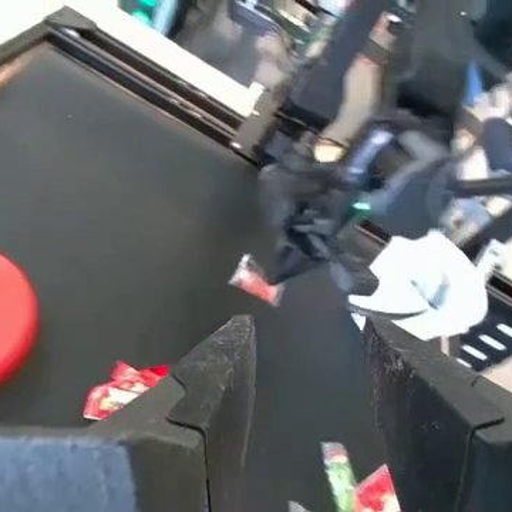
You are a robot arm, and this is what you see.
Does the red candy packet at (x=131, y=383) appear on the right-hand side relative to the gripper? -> no
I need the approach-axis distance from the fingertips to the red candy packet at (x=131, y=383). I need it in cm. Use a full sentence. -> The approach-axis offset between the TCP and the red candy packet at (x=131, y=383) is 25.8 cm.
